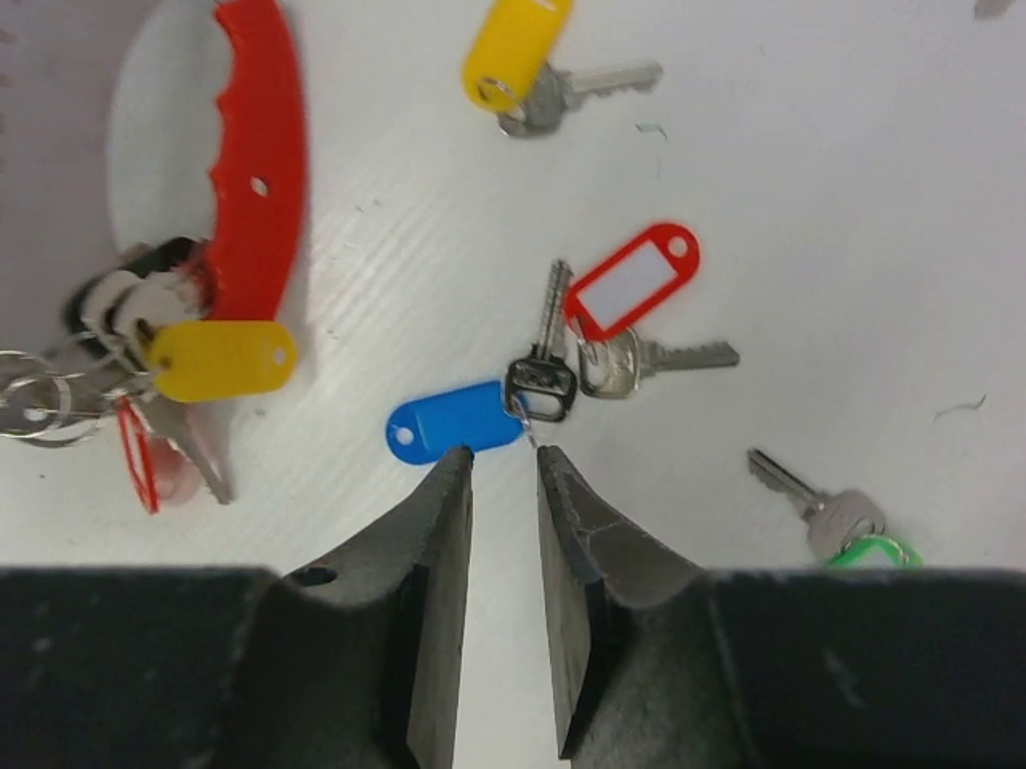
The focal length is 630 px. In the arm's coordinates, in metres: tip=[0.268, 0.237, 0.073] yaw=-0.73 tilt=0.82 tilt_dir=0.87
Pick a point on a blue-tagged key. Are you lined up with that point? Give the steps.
Blue-tagged key: pixel (457, 422)
Where the gripper would land if lowered straight down: (511, 425)
Offset right in the picture ≈ -0.018 m
Offset up in the picture ≈ 0.001 m
Picture right, in the arm's axes = (cos(yaw), sin(yaw)) = (cos(-0.73), sin(-0.73)) = (0.745, -0.667)
Picture up, in the arm's axes = (-sin(yaw), cos(yaw)) = (0.667, 0.745)
Move = offset right · picture right + offset up · picture up = -0.018 · (0.745, -0.667) + 0.001 · (0.667, 0.745) = (-0.013, 0.013) m
Goal = tip + move = (0.268, 0.237) + (-0.013, 0.013) = (0.255, 0.250) m
Length of the move = √((-0.013)² + 0.013²) = 0.018 m
Lined up (within 0.02 m)? 0.018 < 0.02, so yes
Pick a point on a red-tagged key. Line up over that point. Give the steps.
Red-tagged key: pixel (634, 281)
Where the gripper would land if lowered straight down: (511, 425)
Offset right in the picture ≈ 0.039 m
Offset up in the picture ≈ 0.047 m
Picture right, in the arm's axes = (cos(yaw), sin(yaw)) = (cos(-0.73), sin(-0.73)) = (0.745, -0.667)
Picture up, in the arm's axes = (-sin(yaw), cos(yaw)) = (0.667, 0.745)
Move = offset right · picture right + offset up · picture up = 0.039 · (0.745, -0.667) + 0.047 · (0.667, 0.745) = (0.060, 0.009) m
Goal = tip + move = (0.268, 0.237) + (0.060, 0.009) = (0.328, 0.246) m
Length of the move = √(0.060² + 0.009²) = 0.061 m
Lined up before the move (within 0.02 m)? 0.061 ≥ 0.02, so no
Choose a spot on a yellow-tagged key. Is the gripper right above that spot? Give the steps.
Yellow-tagged key: pixel (517, 48)
Where the gripper would land if lowered straight down: (511, 425)
Offset right in the picture ≈ 0.002 m
Offset up in the picture ≈ 0.118 m
Picture right, in the arm's axes = (cos(yaw), sin(yaw)) = (cos(-0.73), sin(-0.73)) = (0.745, -0.667)
Picture up, in the arm's axes = (-sin(yaw), cos(yaw)) = (0.667, 0.745)
Move = offset right · picture right + offset up · picture up = 0.002 · (0.745, -0.667) + 0.118 · (0.667, 0.745) = (0.080, 0.087) m
Goal = tip + move = (0.268, 0.237) + (0.080, 0.087) = (0.348, 0.324) m
Length of the move = √(0.080² + 0.087²) = 0.118 m
Lined up (within 0.02 m)? 0.118 ≥ 0.02, so no
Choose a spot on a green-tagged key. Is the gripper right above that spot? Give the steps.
Green-tagged key: pixel (850, 537)
Where the gripper would land if lowered straight down: (511, 425)
Offset right in the picture ≈ 0.113 m
Offset up in the picture ≈ -0.038 m
Picture right, in the arm's axes = (cos(yaw), sin(yaw)) = (cos(-0.73), sin(-0.73)) = (0.745, -0.667)
Picture up, in the arm's axes = (-sin(yaw), cos(yaw)) = (0.667, 0.745)
Move = offset right · picture right + offset up · picture up = 0.113 · (0.745, -0.667) + (-0.038) · (0.667, 0.745) = (0.059, -0.104) m
Goal = tip + move = (0.268, 0.237) + (0.059, -0.104) = (0.327, 0.133) m
Length of the move = √(0.059² + (-0.104)²) = 0.120 m
Lined up (within 0.02 m)? 0.120 ≥ 0.02, so no
